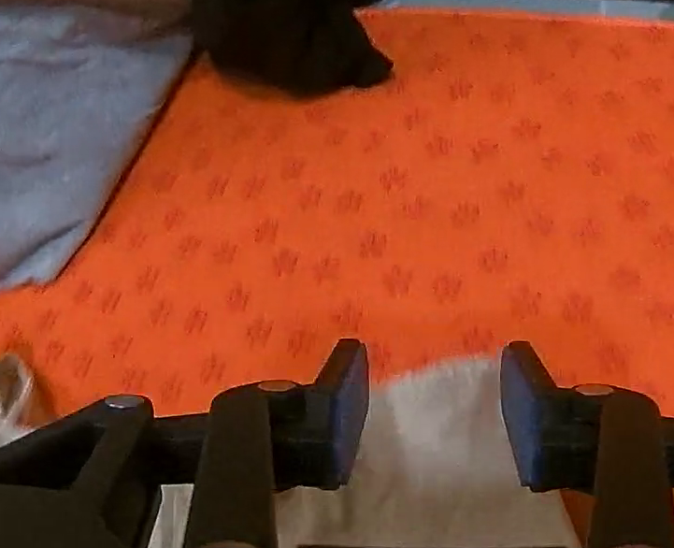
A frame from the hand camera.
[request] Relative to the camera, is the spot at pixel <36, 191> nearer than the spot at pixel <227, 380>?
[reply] Nope.
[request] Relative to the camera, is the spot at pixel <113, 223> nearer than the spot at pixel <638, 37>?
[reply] Nope.
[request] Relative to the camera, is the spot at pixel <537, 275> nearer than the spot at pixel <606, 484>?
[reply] Nope.
